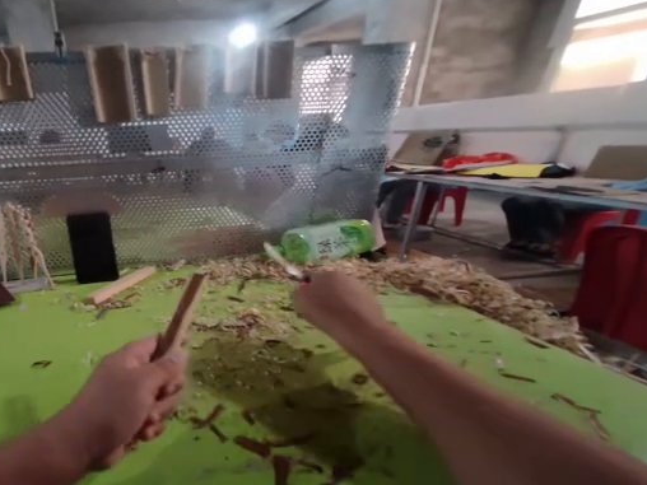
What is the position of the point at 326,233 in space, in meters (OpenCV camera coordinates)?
(0.002, -0.022, 0.850)

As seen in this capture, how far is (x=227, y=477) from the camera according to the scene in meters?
0.31

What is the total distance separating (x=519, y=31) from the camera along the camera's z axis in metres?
6.33

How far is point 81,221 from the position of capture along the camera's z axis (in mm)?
632

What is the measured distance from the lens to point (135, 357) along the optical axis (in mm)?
288

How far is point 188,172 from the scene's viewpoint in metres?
4.82

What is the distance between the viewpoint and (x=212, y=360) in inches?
18.26

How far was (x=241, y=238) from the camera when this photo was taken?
980 mm

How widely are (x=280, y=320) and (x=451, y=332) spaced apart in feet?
0.68

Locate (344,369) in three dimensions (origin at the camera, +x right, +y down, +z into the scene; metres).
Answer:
(0.022, 0.185, 0.493)

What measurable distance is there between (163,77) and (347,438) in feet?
2.27

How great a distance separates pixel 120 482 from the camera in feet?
0.89

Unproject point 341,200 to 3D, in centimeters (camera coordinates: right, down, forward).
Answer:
(2.9, -11.5, 94.4)

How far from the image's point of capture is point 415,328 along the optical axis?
0.64 metres
